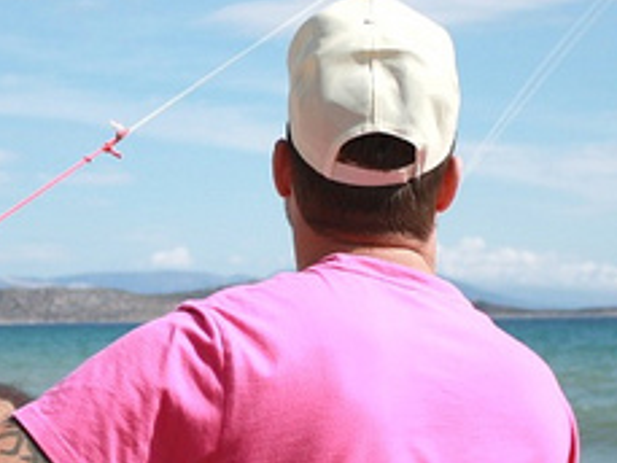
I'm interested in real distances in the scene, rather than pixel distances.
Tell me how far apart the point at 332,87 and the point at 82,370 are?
1.54ft

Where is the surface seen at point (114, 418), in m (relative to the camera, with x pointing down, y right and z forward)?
(0.20, -0.21, 1.50)

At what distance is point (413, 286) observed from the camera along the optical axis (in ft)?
5.62

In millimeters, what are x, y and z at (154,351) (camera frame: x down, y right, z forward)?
(128, -165, 1519)

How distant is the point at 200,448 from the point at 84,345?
237 feet

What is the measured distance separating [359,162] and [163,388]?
1.34 feet

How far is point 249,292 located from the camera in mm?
1623

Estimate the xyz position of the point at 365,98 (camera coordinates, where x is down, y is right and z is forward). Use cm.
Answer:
(-16, 7, 170)

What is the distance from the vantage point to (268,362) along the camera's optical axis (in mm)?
1542

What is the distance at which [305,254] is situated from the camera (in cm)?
181

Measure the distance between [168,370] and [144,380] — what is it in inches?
1.1

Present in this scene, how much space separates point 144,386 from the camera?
4.92 feet

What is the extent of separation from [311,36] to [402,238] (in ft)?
0.91

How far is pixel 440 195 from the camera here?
6.00 ft

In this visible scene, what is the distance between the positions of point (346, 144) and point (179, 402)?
0.40 m

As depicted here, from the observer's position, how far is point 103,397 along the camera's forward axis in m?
1.49

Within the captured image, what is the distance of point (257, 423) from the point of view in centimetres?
154

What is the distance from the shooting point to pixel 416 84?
172 cm
